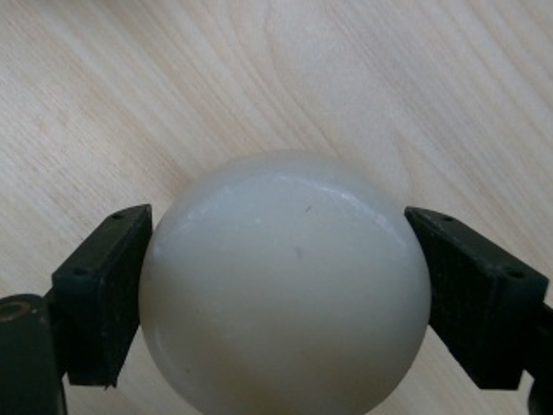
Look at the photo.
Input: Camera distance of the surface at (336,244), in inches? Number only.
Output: 3.1
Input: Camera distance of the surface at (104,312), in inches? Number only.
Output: 2.6
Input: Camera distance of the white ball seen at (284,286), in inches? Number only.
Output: 3.0
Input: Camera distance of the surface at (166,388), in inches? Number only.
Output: 6.0
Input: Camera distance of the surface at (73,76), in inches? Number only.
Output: 5.1
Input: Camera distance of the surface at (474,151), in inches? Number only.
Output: 6.0
